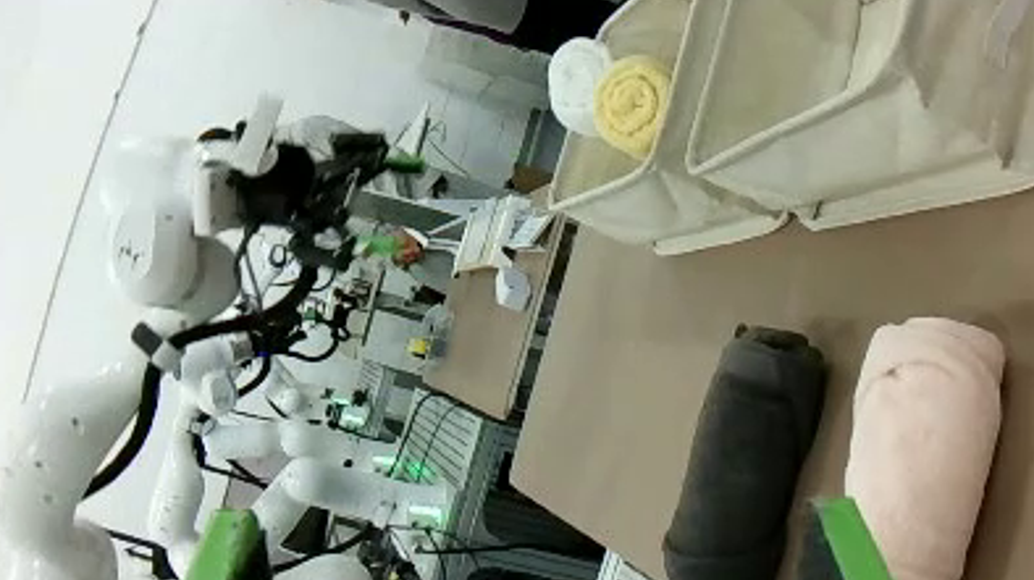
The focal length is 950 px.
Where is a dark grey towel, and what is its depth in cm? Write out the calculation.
Location: (723, 547)
Edges: (691, 462), (794, 490)
Span in the image = √((794 - 691)² + (490 - 462)²) = 107 px
Actual span ≈ 7.6 cm
Distance = focal length · actual span / span in the image = 950 · 7.6 / 107 = 67.5 cm
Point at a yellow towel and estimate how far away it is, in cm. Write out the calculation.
Location: (631, 111)
Edges: (615, 144), (648, 59)
Span in the image = √((648 - 615)² + (144 - 59)²) = 91 px
Actual span ≈ 7.8 cm
Distance = focal length · actual span / span in the image = 950 · 7.8 / 91 = 81.4 cm
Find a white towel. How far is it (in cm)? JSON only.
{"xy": [927, 394], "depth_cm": 46.3}
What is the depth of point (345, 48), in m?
4.630
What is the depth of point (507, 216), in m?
2.327
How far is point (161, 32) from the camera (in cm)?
434.4
